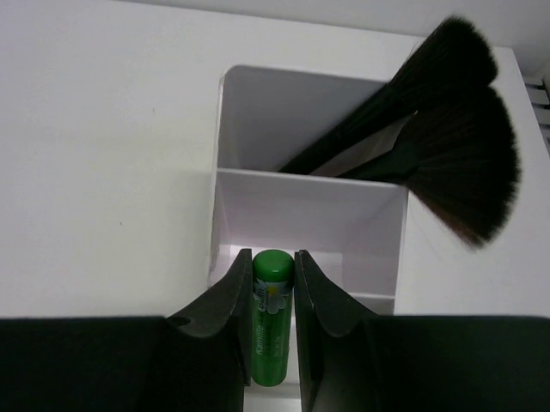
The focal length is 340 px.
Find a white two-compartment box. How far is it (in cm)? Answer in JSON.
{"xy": [348, 222], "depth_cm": 20.3}
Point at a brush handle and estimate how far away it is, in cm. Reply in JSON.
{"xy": [382, 109], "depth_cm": 16.9}
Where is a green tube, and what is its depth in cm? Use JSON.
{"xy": [273, 265], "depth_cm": 12.7}
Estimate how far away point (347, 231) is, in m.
0.215
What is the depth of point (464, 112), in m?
0.139
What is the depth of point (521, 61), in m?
0.402
